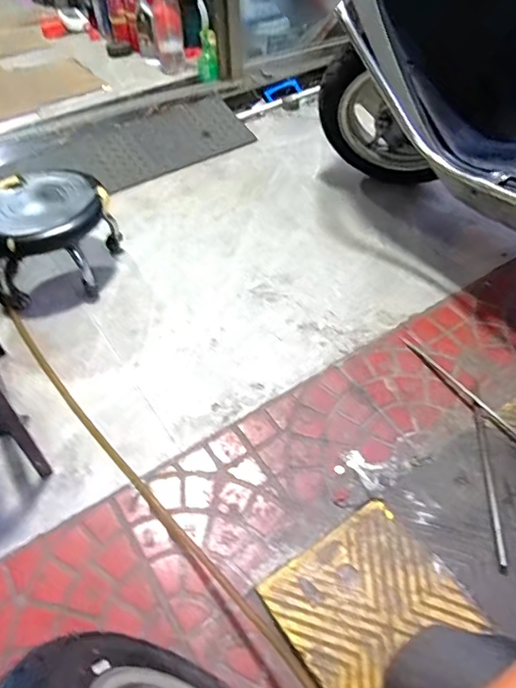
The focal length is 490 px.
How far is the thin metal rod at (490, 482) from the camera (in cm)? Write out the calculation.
Edge pixels: (478, 409), (504, 574)
Actual size ≈ 27.7 cm
Size in the image = √((504 − 478)² + (574 − 409)²) = 167 px
Depth = focal length × actual size ÷ size in the image = 490 × 27.7 ÷ 167 = 81.3 cm
